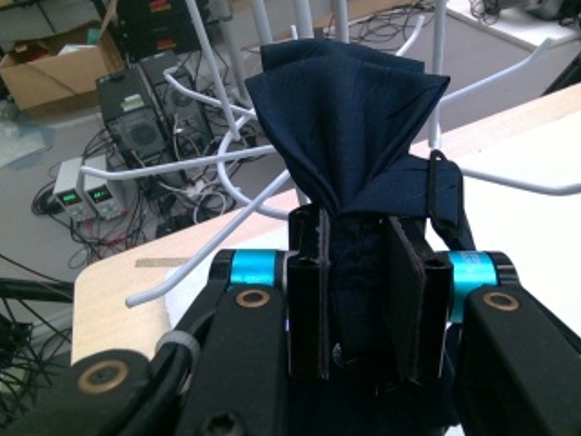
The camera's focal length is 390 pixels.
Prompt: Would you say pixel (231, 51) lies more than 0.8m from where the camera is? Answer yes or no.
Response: Yes.

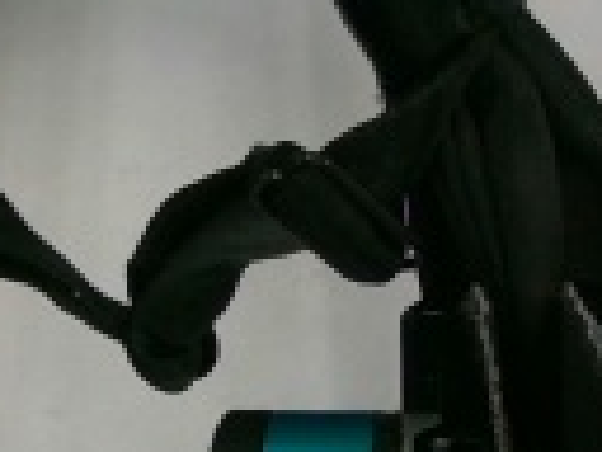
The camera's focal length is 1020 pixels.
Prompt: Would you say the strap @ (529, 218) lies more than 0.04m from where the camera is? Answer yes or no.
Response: Yes.

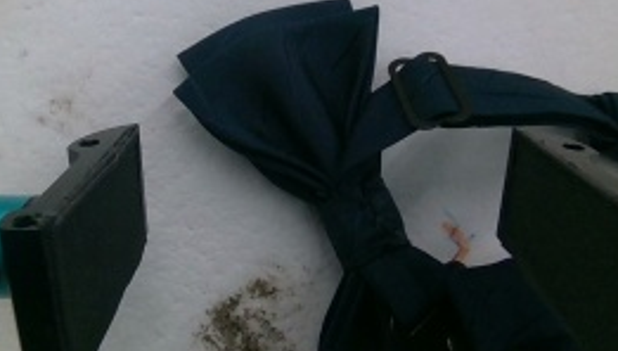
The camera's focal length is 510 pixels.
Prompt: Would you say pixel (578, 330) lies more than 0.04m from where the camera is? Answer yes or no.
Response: Yes.

